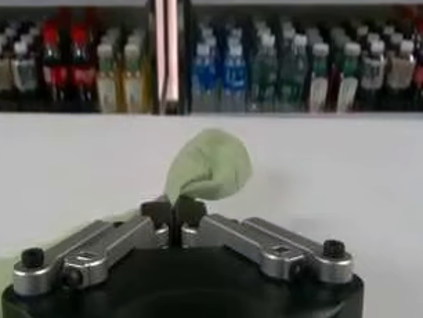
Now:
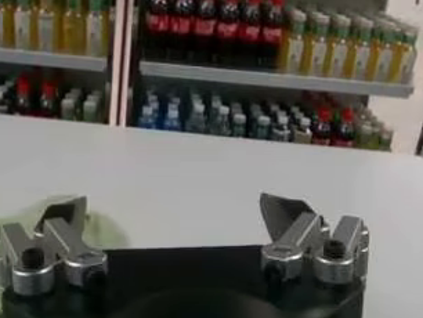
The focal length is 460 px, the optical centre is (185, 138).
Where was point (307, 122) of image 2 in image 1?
[409, 46]
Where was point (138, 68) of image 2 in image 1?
out of view
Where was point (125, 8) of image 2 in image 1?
out of view
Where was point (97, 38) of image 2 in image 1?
out of view
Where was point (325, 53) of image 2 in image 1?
out of view
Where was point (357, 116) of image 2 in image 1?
out of view
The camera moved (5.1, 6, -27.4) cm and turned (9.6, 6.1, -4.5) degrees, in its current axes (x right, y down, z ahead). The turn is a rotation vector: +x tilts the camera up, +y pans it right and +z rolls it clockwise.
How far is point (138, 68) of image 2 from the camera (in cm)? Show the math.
Same point in image 1: out of view, so can't triangulate
Depth ≈ 137.0 cm
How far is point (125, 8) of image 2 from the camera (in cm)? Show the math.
Same point in image 1: out of view, so can't triangulate
Depth ≈ 124.5 cm
